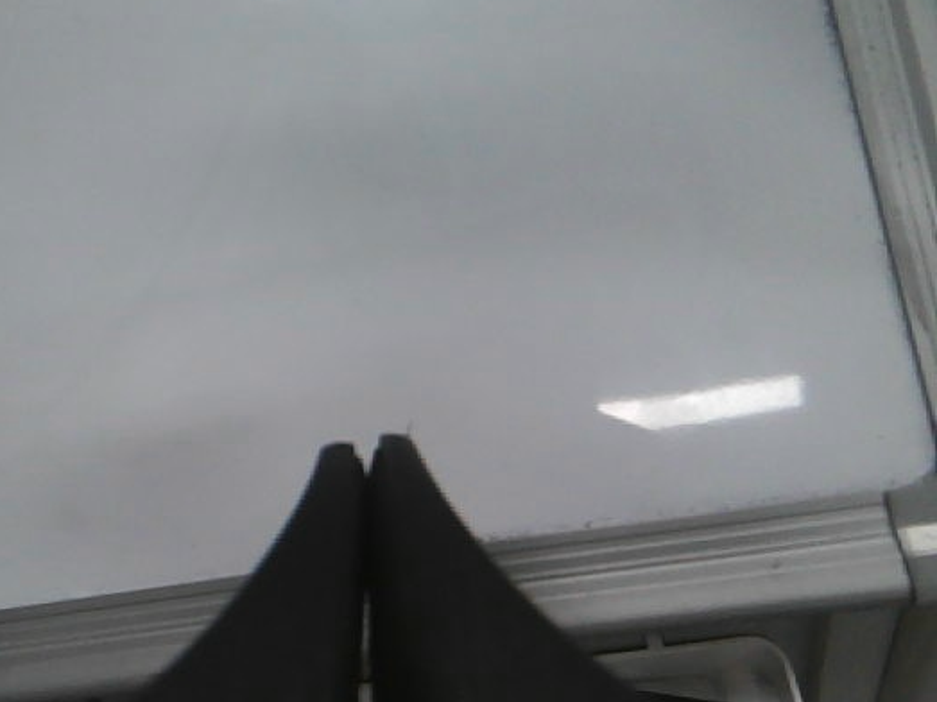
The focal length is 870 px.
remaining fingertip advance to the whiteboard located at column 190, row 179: 10 centimeters
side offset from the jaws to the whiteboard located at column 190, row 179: left: 4 centimeters
